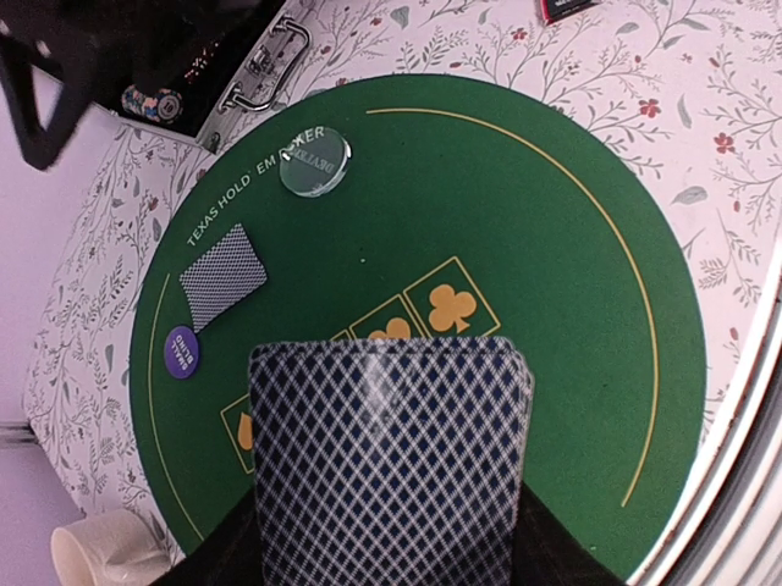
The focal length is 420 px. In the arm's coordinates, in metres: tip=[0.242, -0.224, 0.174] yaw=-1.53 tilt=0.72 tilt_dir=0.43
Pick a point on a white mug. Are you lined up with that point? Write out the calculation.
White mug: pixel (110, 548)
Where the gripper would land if lowered straight down: (389, 497)
Gap right in the image ≈ -0.308 m
Gap up in the image ≈ -0.144 m
Image right, in the arm's axes = (cos(yaw), sin(yaw)) = (cos(-1.53), sin(-1.53)) = (0.041, -0.999)
Image up, in the arm's axes = (-sin(yaw), cos(yaw)) = (0.999, 0.041)
Move = gap right × image right + gap up × image up = -0.308 × (0.041, -0.999) + (-0.144) × (0.999, 0.041) = (-0.156, 0.302) m
New position = tip + move = (0.242, -0.224) + (-0.156, 0.302) = (0.086, 0.078) m
Distance to move = √((-0.156)² + 0.302²) = 0.340 m
Lined up (within 0.02 m)? 0.340 ≥ 0.02, so no
